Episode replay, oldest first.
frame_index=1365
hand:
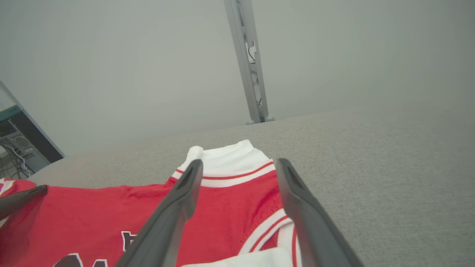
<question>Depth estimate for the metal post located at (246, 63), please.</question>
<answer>Roughly 23.8 in.</answer>
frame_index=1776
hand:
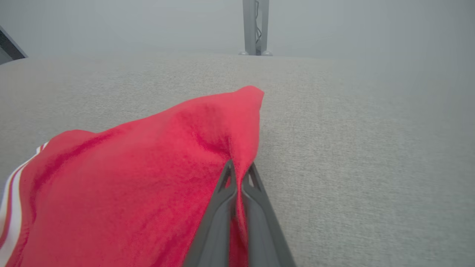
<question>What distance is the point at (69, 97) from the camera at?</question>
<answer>Maybe 10.0 in.</answer>
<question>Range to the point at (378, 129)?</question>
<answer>Looks like 7.4 in.</answer>
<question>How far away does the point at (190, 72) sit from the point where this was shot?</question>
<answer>About 11.1 in from the camera.</answer>
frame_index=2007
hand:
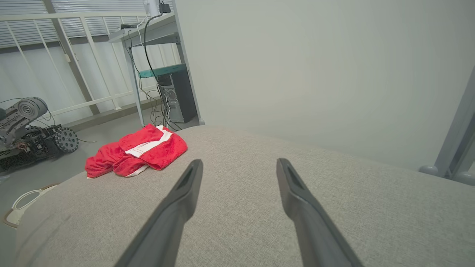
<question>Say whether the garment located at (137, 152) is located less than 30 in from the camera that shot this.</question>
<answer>Yes.</answer>
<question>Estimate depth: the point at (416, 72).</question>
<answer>About 16.1 in from the camera.</answer>
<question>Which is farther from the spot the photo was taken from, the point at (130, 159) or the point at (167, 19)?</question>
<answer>The point at (167, 19) is the farther one.</answer>
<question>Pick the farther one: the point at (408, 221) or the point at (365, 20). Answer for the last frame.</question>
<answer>I think the point at (365, 20).</answer>
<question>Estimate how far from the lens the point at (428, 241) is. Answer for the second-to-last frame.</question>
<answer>I'd estimate 4.8 in.</answer>
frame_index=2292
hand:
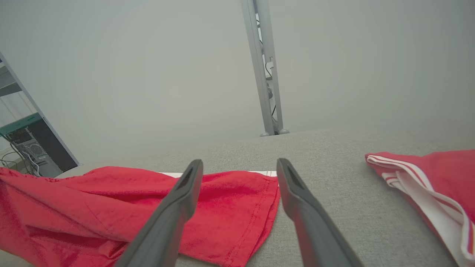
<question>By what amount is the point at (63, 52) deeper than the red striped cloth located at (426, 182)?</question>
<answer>19.2 in.</answer>
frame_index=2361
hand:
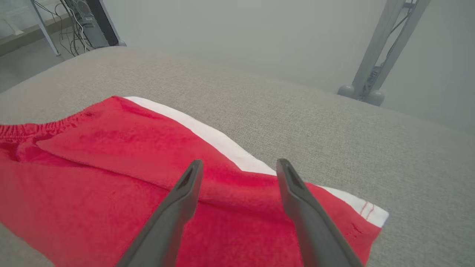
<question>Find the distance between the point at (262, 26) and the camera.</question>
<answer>19.7 in.</answer>
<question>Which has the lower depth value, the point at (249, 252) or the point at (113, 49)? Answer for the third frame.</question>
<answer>Looks like the point at (249, 252).</answer>
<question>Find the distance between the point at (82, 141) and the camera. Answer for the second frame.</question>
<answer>I'd say 6.6 in.</answer>
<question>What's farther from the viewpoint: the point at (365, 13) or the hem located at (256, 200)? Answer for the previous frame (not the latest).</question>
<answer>It's the point at (365, 13).</answer>
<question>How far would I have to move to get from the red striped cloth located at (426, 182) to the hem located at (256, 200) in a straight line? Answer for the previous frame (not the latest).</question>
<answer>My estimate is 6.7 in.</answer>
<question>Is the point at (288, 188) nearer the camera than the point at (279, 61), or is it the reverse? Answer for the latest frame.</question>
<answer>The closer one is the point at (288, 188).</answer>
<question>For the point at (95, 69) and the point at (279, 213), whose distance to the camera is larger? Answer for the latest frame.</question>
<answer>The point at (95, 69) is deeper.</answer>
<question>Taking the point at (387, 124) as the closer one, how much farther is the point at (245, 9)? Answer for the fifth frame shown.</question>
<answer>It's 10.5 in farther away.</answer>
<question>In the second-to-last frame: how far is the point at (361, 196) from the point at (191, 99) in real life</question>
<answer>Around 24.4 in, point to point.</answer>
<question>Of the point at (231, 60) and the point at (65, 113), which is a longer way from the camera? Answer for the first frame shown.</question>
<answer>That's the point at (65, 113).</answer>
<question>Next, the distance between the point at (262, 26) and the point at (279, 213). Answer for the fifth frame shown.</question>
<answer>approx 21.0 in</answer>
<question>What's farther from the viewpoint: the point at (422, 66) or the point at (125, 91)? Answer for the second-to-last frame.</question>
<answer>The point at (125, 91), by depth.</answer>
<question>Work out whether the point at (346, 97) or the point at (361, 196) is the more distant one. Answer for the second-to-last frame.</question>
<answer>That would be the point at (346, 97).</answer>
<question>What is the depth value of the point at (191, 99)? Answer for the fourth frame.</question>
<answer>Close to 27.0 in.</answer>
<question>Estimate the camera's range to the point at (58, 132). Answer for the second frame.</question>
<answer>I'd estimate 8.1 in.</answer>
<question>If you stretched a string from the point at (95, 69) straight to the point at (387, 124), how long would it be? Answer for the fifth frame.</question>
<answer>It comes to 19.8 in.</answer>
